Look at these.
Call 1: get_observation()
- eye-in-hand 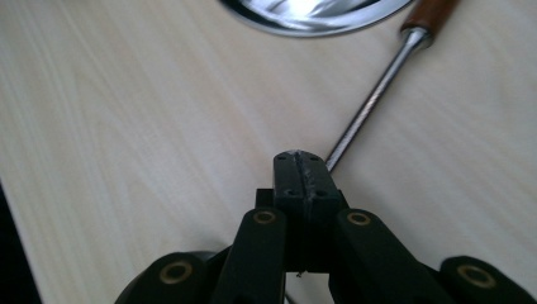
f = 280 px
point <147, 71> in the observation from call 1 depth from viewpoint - 16.6 cm.
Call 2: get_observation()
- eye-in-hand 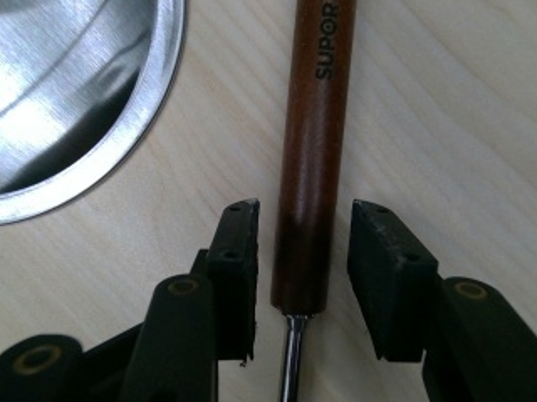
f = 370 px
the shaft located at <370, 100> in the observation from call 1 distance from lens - 13.6 cm.
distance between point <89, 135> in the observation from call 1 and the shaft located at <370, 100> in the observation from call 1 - 16.0 cm.
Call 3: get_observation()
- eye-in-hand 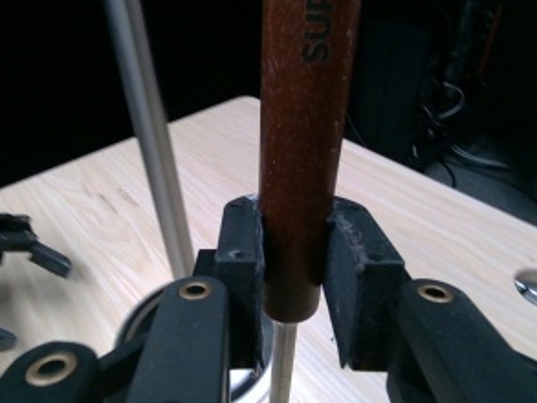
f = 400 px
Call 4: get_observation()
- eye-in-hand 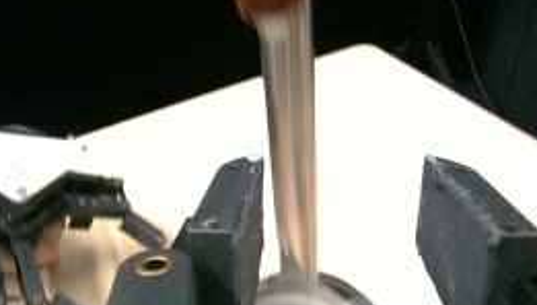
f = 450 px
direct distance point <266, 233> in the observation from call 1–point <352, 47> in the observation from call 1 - 12.0 cm.
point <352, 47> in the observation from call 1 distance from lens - 14.6 cm.
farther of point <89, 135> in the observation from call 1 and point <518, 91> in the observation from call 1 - Point <89, 135> in the observation from call 1.
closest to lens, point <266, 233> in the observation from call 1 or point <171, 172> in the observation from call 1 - Point <266, 233> in the observation from call 1.
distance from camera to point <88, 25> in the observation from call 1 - 18.4 cm.
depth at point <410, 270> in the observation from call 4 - 36.8 cm.
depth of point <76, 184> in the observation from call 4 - 37.2 cm.
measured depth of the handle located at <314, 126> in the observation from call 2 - 9.0 cm.
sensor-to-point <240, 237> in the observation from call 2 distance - 7.8 cm.
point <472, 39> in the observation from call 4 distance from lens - 140.8 cm.
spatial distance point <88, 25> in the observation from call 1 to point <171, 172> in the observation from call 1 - 12.4 cm.
